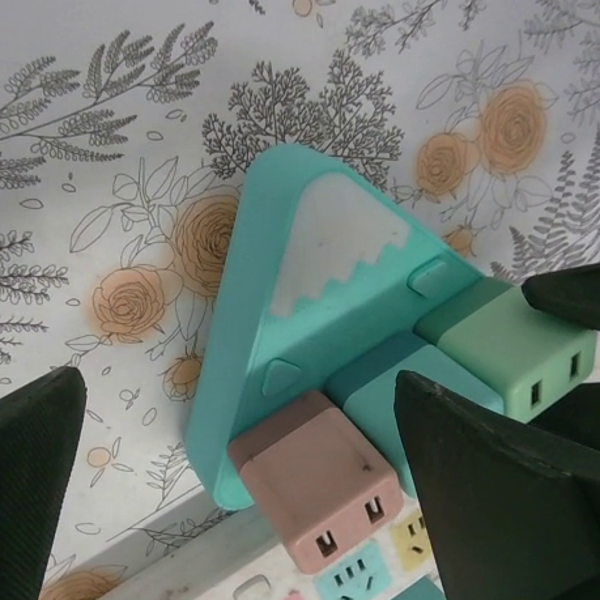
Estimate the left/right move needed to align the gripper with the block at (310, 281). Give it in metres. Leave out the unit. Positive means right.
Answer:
0.023
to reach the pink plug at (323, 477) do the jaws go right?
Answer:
yes
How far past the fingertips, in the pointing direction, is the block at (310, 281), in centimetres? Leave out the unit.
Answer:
3.3
